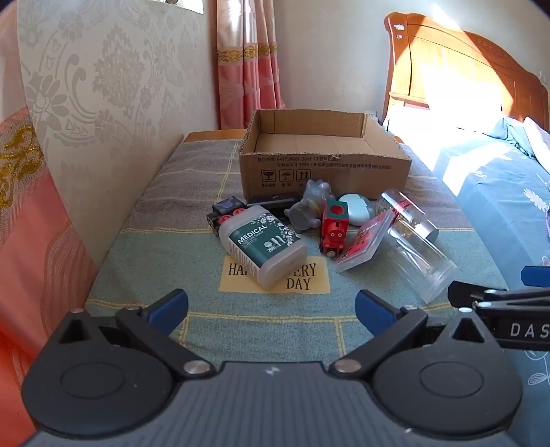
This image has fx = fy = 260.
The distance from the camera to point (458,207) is 37.1 cm.
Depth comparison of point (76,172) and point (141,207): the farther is point (141,207).
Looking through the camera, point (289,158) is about 33.3 cm away.
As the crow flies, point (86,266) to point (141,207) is 14.2 cm.
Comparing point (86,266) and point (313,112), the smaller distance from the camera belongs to point (86,266).
